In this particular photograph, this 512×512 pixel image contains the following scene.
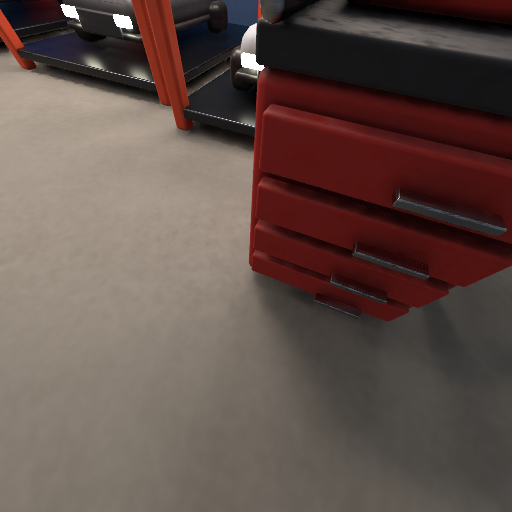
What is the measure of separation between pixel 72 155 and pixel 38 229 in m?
0.727

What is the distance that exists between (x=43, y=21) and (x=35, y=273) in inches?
164.79

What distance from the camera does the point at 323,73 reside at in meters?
0.357

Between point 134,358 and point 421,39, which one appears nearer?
point 421,39

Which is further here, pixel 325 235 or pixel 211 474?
pixel 211 474

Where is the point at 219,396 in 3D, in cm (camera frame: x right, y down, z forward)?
(-13.9, 53.4, 77.7)

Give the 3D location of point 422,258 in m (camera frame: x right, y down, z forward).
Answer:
(0.425, 0.006, 0.522)

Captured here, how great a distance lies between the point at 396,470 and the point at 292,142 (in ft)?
3.529

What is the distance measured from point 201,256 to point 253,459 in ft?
2.797

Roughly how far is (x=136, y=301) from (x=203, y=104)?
1.659m

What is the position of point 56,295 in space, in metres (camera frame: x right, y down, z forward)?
(-0.929, 0.184, 0.952)

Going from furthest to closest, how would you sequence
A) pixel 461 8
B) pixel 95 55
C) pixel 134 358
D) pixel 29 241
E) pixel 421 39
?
pixel 95 55
pixel 29 241
pixel 134 358
pixel 461 8
pixel 421 39

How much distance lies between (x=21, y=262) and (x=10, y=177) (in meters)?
0.789

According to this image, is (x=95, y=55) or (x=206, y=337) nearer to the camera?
(x=206, y=337)

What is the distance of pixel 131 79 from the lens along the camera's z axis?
195.3 cm

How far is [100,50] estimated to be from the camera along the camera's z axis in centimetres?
229.0

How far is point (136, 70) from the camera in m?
2.029

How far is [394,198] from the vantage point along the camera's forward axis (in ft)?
1.250

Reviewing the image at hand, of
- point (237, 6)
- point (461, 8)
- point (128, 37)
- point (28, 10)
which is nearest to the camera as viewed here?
point (461, 8)

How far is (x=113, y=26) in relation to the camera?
202.3cm

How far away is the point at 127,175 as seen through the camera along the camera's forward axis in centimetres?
143.8

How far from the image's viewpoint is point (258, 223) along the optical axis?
27.19 inches

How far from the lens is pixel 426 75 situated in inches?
12.38
